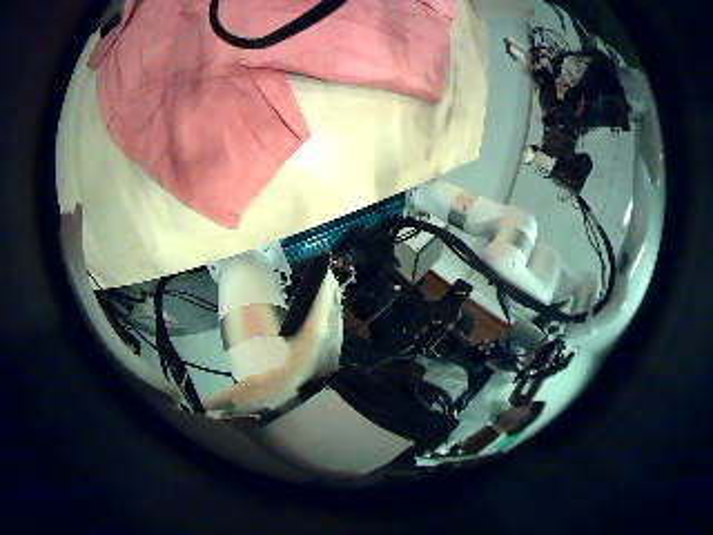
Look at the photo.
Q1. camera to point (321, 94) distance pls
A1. 18.9 centimeters

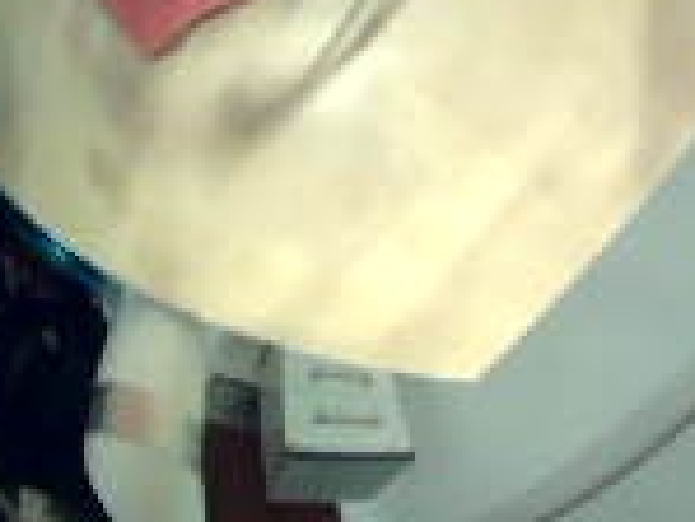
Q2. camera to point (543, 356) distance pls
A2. 79.9 centimeters

